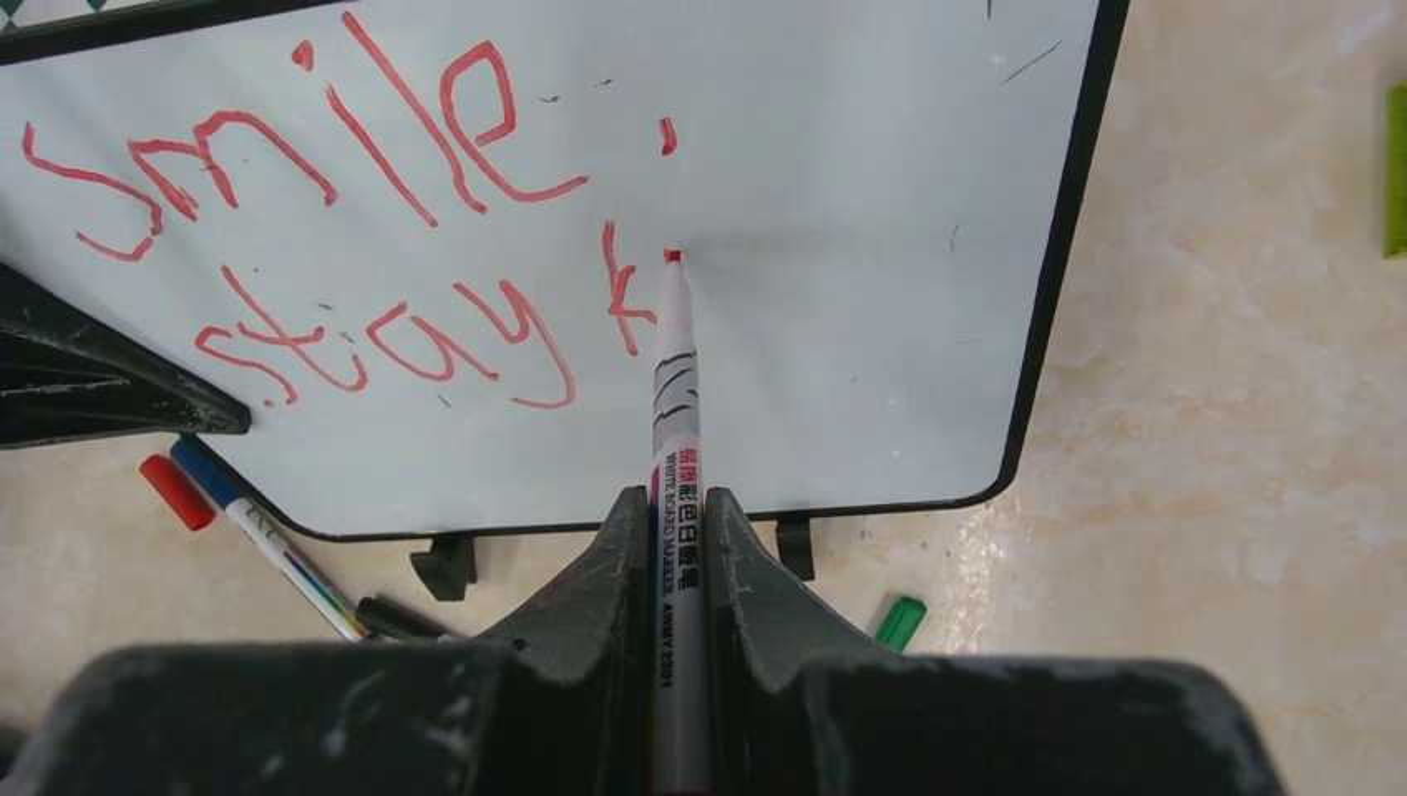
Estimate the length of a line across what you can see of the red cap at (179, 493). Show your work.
Physical span ≈ 4.3 cm
Edge pixels: (149, 458), (206, 525)
Apparent span = √((206 - 149)² + (525 - 458)²) = 88 px
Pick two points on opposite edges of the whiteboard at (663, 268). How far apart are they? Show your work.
Physical span ≈ 28.0 cm
Edge pixels: (19, 268), (1059, 268)
Apparent span = 1059 - 19 = 1040 px
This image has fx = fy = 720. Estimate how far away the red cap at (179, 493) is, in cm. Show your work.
Distance from the camera = focal length × physical span / apparent span = 720 × 4.3 / 88 = 35.2 cm
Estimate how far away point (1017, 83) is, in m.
0.140
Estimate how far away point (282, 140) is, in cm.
16.4
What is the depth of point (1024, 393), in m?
0.212
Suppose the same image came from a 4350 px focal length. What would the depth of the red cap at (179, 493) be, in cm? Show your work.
Distance from the camera = focal length × physical span / apparent span = 4350 × 4.3 / 88 = 212.6 cm
